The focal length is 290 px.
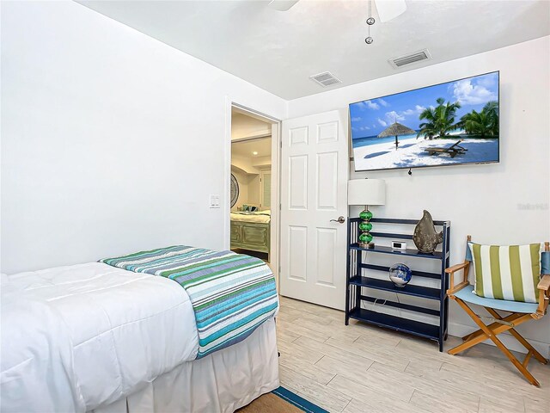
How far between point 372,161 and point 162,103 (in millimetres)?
2051

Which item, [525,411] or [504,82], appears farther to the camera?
[504,82]

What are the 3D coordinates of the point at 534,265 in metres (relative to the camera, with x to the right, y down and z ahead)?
(1.92, 0.43, 2.17)

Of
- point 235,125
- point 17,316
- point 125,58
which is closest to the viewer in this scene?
point 17,316

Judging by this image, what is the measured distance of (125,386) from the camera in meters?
1.10

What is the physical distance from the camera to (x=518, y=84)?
2383 millimetres

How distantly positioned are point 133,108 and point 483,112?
2751 mm

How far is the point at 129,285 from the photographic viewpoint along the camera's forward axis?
1.31 meters

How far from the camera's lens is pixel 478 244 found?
2.43 meters

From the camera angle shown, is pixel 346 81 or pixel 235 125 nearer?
pixel 346 81

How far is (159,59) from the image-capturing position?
7.85ft

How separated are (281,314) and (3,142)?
267 cm

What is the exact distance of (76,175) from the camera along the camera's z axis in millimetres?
1929

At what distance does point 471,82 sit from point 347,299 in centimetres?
217

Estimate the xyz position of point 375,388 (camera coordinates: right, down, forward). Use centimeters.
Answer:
(66, 118, 191)

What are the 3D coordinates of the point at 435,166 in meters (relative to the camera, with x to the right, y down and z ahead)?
(1.47, -0.37, 2.68)

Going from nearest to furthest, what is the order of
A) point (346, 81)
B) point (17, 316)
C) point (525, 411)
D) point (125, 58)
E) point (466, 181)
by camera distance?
point (17, 316) → point (525, 411) → point (125, 58) → point (466, 181) → point (346, 81)

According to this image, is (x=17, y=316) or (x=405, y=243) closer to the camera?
(x=17, y=316)

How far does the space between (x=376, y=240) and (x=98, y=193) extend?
2.59 meters

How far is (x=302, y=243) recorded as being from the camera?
11.7 feet

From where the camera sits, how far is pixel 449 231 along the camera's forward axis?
8.64 ft

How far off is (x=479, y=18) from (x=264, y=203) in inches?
280

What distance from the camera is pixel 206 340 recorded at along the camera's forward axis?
1337 mm
